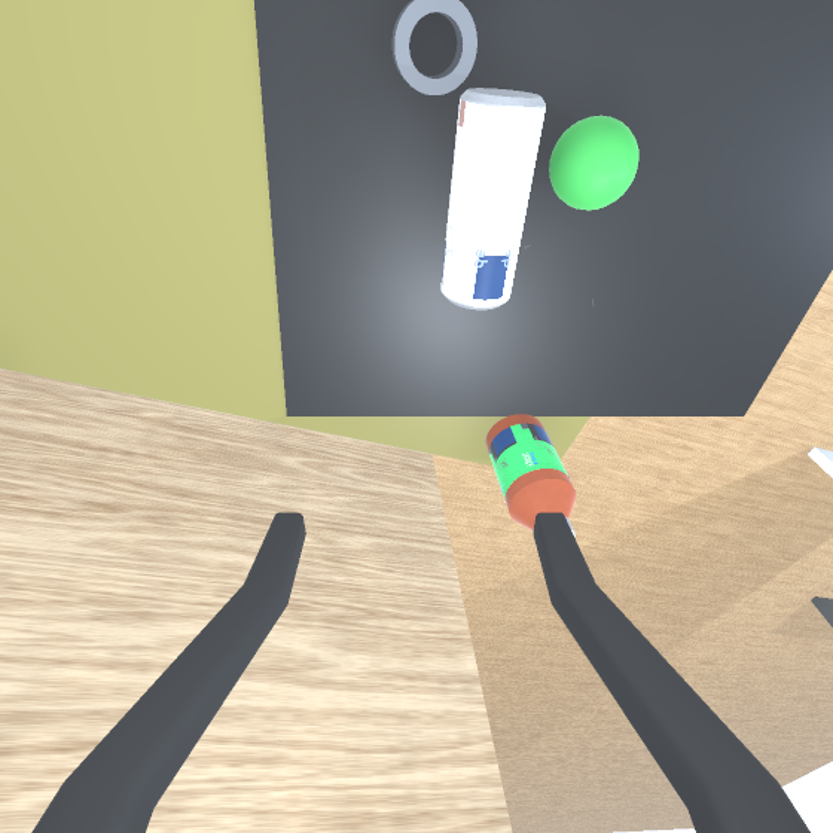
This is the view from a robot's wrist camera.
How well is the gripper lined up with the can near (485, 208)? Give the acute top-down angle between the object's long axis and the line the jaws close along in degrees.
~86 degrees

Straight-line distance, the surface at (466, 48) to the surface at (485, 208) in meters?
~0.090 m

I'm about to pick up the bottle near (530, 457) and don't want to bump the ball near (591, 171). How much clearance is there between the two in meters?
~0.204 m

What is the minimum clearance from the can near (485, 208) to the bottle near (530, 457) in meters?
~0.143 m

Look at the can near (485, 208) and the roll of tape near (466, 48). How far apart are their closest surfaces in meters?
~0.005 m

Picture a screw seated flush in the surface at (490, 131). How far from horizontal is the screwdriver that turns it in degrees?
~64 degrees

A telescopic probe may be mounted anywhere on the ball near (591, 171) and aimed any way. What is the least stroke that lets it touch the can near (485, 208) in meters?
~0.013 m

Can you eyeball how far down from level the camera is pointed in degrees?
~52 degrees

